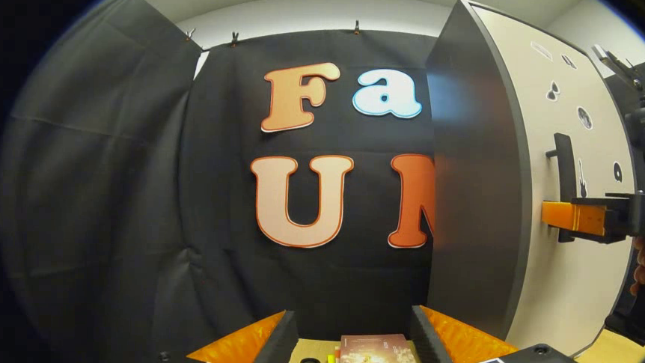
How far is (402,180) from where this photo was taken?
2.211 feet

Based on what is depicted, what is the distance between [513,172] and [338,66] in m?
0.76

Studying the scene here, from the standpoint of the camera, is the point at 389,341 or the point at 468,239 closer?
the point at 468,239

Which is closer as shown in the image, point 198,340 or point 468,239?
point 468,239

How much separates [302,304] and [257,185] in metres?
0.46

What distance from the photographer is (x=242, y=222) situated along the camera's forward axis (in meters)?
0.73

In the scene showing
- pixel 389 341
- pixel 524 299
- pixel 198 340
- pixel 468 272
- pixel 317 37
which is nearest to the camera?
pixel 524 299

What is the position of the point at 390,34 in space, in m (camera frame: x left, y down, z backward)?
(-0.268, -0.735, -0.826)

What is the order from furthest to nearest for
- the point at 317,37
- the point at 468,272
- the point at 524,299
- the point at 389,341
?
the point at 317,37, the point at 389,341, the point at 468,272, the point at 524,299

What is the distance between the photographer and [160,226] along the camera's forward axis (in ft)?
1.96

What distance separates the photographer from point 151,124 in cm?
60.4

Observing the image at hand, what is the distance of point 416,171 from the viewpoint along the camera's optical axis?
26.30 inches

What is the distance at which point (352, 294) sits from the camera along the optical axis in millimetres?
646

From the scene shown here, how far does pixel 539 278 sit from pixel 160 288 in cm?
86.7

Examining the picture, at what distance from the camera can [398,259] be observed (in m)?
0.64

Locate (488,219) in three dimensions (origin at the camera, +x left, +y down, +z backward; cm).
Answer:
(-24.2, 5.8, -28.5)

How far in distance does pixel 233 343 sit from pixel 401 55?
3.401 ft

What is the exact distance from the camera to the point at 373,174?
27.40 inches

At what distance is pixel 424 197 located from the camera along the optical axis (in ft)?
2.14

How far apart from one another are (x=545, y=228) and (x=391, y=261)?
0.50 m

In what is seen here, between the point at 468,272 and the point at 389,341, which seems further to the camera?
the point at 389,341

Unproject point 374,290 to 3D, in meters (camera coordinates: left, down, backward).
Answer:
(-0.152, 0.372, -0.637)

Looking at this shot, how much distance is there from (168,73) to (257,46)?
39.4cm
